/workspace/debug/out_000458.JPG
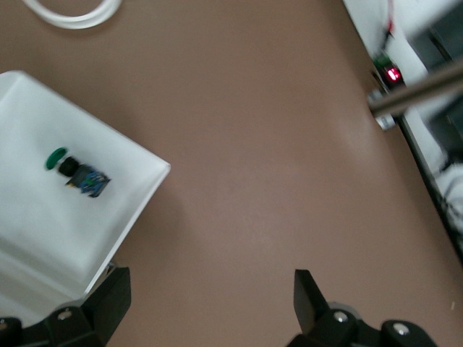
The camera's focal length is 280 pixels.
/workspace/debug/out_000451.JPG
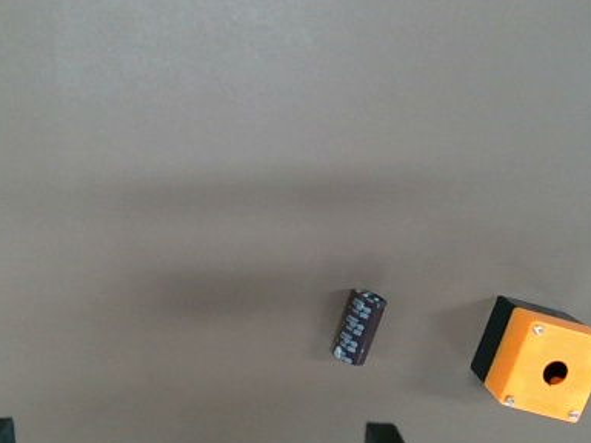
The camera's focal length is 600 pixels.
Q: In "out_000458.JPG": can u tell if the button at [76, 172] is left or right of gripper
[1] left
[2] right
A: [1]
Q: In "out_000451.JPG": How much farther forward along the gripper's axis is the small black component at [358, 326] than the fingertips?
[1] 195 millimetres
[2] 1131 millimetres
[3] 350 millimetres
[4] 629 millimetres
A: [3]
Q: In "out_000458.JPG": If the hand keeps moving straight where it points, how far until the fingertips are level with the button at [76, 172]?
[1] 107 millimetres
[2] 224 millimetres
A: [2]
